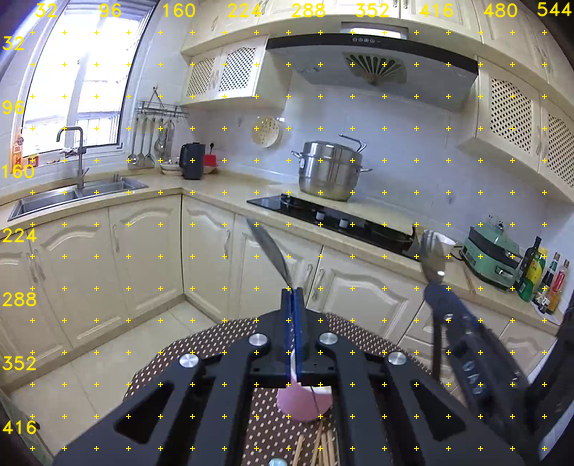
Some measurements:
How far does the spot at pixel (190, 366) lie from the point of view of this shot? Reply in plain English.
Along the camera's viewing axis, the spot at pixel (190, 366) is 60mm out.

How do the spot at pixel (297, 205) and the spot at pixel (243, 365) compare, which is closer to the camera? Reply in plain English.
Between the spot at pixel (297, 205) and the spot at pixel (243, 365), the one more in the foreground is the spot at pixel (243, 365).

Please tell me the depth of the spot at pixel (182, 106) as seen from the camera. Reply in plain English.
Measured from the camera, the spot at pixel (182, 106) is 1319mm away.

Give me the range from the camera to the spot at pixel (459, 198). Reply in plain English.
The z-distance from the camera to the spot at pixel (459, 198) is 917mm.

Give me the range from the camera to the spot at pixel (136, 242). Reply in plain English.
In this image, the depth of the spot at pixel (136, 242) is roughly 908mm.

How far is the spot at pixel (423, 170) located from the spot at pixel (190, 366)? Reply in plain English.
The spot at pixel (423, 170) and the spot at pixel (190, 366) are 1265mm apart.

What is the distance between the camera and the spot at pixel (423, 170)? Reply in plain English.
The estimated depth of the spot at pixel (423, 170) from the camera is 983mm.

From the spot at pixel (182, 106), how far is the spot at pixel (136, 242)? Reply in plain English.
Straight-line distance, the spot at pixel (182, 106) to the spot at pixel (136, 242): 1114mm.

